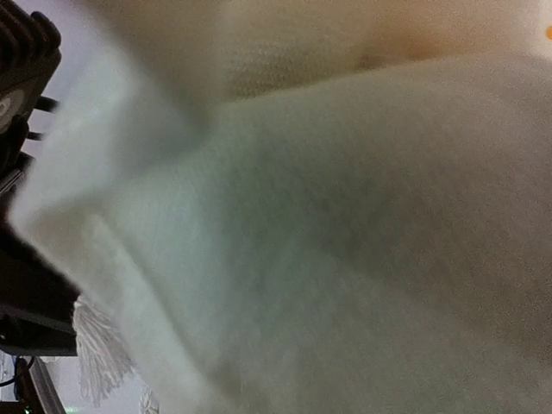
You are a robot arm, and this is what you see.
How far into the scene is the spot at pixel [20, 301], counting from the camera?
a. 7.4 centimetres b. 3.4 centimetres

a

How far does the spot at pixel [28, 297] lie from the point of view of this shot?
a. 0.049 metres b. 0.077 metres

b

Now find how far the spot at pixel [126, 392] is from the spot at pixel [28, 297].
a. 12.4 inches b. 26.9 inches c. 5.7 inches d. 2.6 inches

c

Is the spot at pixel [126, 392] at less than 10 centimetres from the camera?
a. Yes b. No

b

